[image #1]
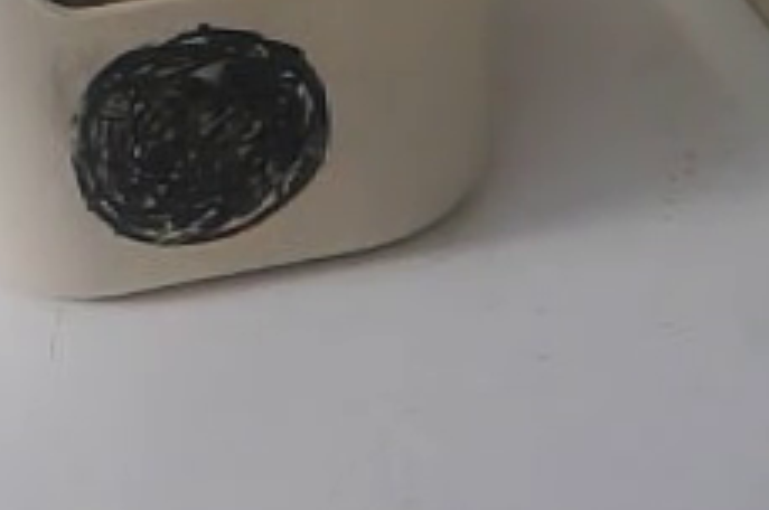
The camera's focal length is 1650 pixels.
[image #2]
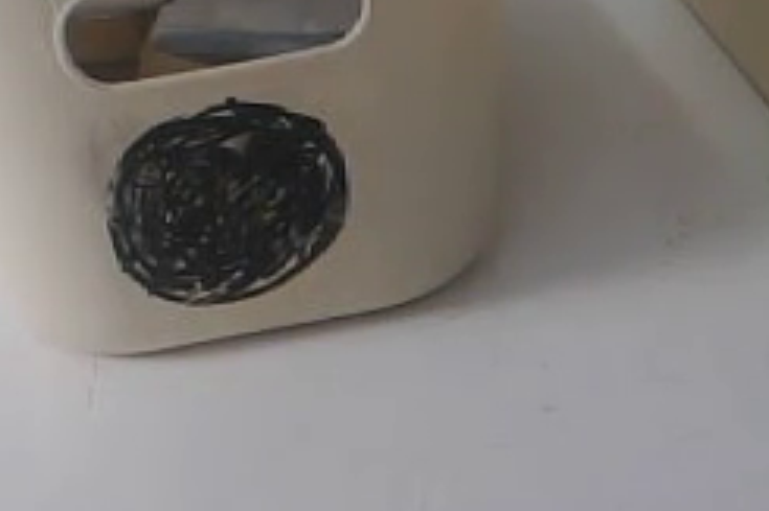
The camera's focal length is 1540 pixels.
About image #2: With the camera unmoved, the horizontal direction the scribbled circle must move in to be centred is right.
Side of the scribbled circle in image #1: left.
